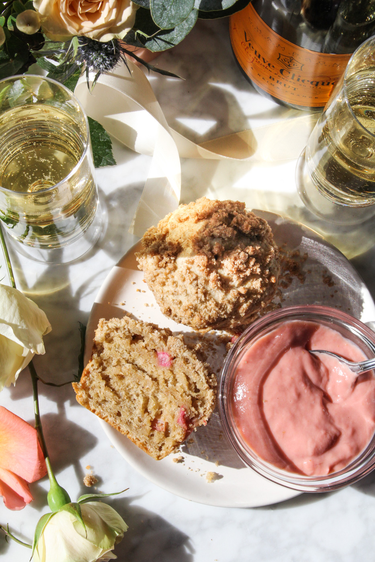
1. how wide is the crumb topping, more than 0.2 m? Yes or no?
No
